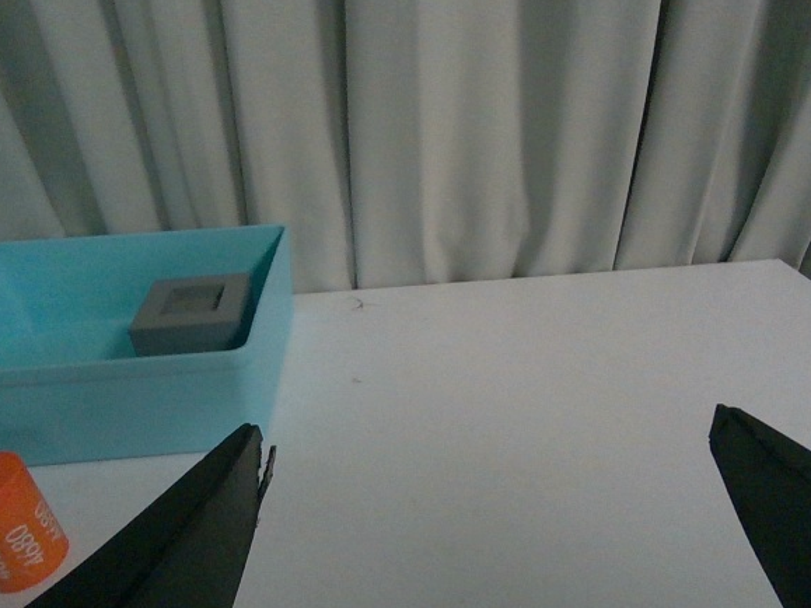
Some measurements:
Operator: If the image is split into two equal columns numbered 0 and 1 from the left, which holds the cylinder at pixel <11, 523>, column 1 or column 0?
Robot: Column 0
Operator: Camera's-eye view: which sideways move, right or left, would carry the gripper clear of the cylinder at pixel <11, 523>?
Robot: Right
